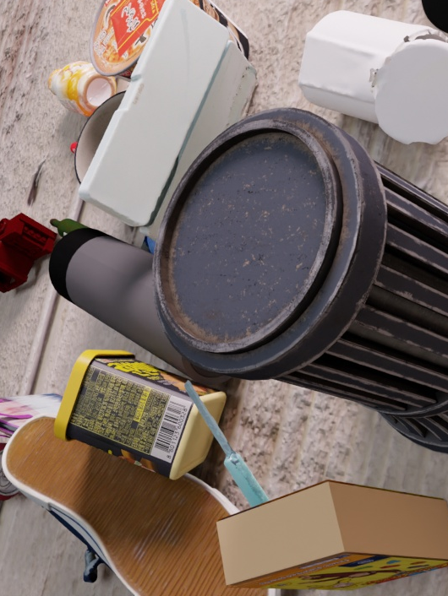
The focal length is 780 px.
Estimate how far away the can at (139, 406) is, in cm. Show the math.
Opposite edges: (67, 385), (213, 439)
Physical size across the line of sight ≈ 12.8 cm
Apparent size = √((213 - 67)² + (439 - 385)²) = 156 px
Depth = focal length × physical size / apparent size = 780 × 12.8 / 156 = 64.0 cm
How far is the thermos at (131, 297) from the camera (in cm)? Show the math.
Opposite edges: (49, 262), (228, 378)
Physical size across the line of sight ≈ 20.4 cm
Apparent size = √((228 - 49)² + (378 - 262)²) = 213 px
Depth = focal length × physical size / apparent size = 780 × 20.4 / 213 = 74.7 cm
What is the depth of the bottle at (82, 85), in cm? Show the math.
Opposite edges: (54, 70), (106, 100)
Physical size across the line of sight ≈ 7.4 cm
Apparent size = √((106 - 54)² + (100 - 70)²) = 60 px
Depth = focal length × physical size / apparent size = 780 × 7.4 / 60 = 96.2 cm
